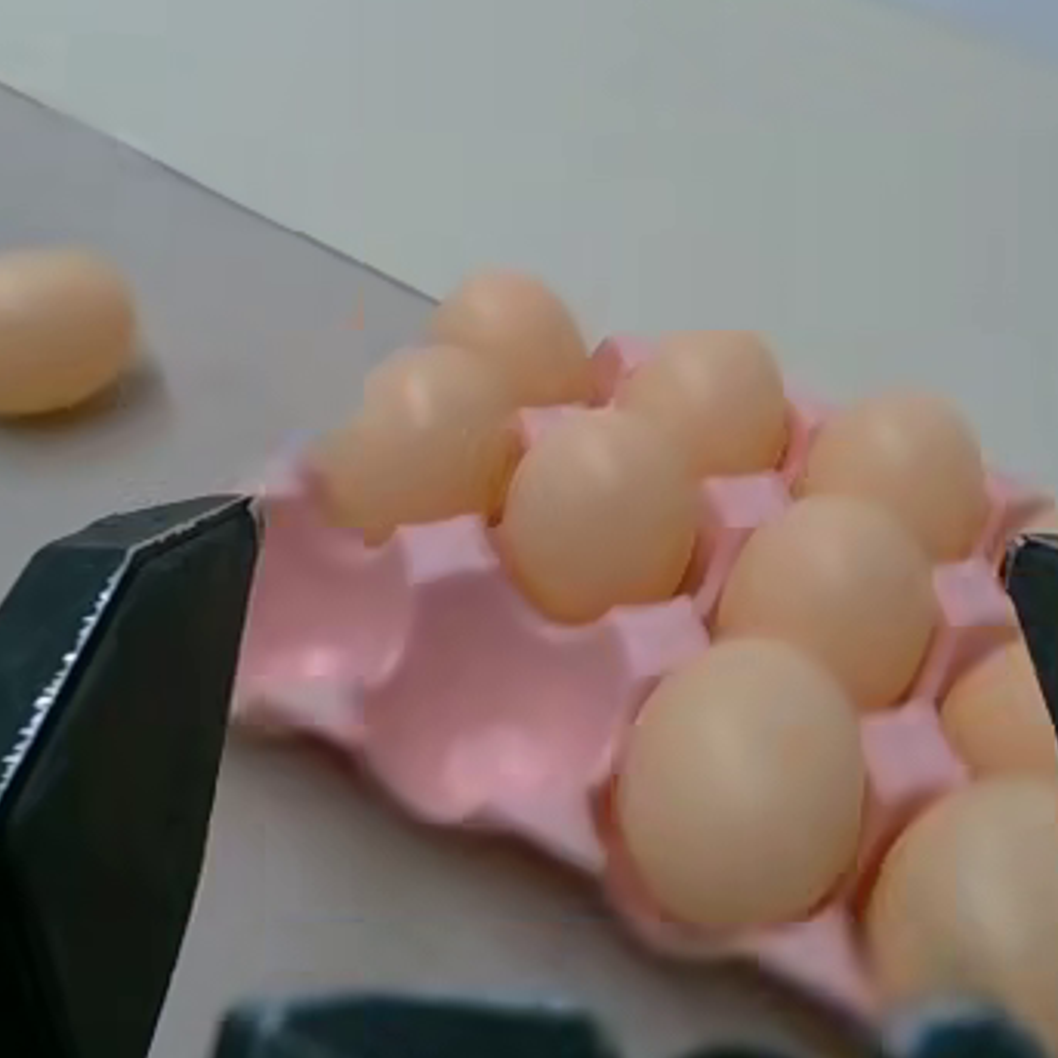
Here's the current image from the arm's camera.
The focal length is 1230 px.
Would the egg at (741, 757) make it through a 0.016 metres-wide passage? (yes/no) Answer: No
Distance of the egg at (741, 757) from the lens in m? No need to be exact. Tell me briefly. Answer: About 0.19 metres.
